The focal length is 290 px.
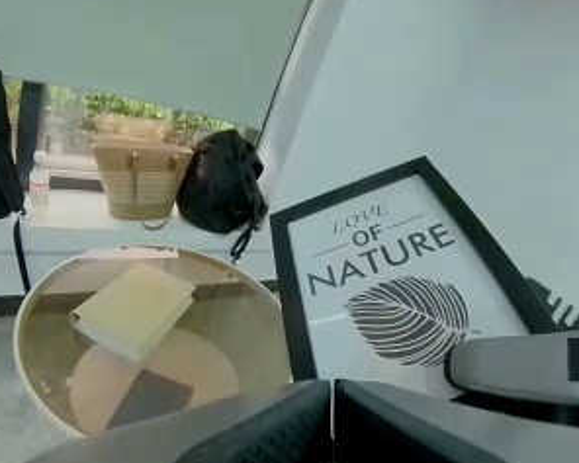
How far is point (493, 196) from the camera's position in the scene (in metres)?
1.464

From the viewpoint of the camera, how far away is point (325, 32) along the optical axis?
1097 mm

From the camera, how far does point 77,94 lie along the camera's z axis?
0.962 metres

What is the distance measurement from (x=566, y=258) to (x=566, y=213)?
0.242m

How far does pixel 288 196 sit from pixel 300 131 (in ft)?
0.982

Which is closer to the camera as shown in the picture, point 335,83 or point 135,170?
point 135,170

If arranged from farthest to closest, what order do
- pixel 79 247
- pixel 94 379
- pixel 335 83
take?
pixel 335 83
pixel 79 247
pixel 94 379

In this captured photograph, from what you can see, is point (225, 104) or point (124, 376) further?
point (225, 104)

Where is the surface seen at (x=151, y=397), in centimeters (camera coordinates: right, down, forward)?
(-36.8, 42.6, 68.8)

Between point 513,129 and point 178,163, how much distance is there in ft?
5.715

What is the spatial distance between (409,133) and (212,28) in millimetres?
1155

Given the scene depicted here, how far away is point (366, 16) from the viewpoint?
108.7cm

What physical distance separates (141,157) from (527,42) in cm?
211.7

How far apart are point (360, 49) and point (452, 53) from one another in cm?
72.8

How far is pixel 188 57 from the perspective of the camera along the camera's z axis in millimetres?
1053

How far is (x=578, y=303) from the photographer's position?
1083 millimetres

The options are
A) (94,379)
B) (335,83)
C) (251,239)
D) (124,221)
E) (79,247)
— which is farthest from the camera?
(251,239)

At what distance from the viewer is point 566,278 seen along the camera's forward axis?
3.742 feet

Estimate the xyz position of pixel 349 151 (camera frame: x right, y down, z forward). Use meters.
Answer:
(0.289, -0.400, 1.413)

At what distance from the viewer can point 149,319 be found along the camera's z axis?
56.1 centimetres

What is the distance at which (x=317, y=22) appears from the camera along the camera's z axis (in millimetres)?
1134

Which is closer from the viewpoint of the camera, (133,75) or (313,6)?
(133,75)

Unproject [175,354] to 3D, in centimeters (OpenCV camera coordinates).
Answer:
(-34.5, 36.0, 82.5)
